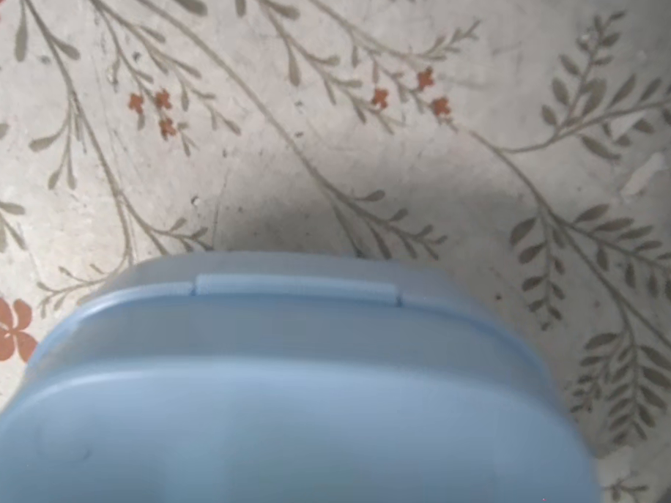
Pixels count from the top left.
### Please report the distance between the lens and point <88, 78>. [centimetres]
The depth is 11.1 cm.

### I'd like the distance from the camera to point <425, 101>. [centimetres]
Roughly 11.3 cm.

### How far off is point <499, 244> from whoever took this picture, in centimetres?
Roughly 11.9 cm from the viewpoint.

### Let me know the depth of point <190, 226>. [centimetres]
Close to 11.7 cm.

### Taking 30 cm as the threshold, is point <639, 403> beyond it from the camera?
no

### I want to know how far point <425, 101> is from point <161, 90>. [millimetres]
It comes to 59 mm.

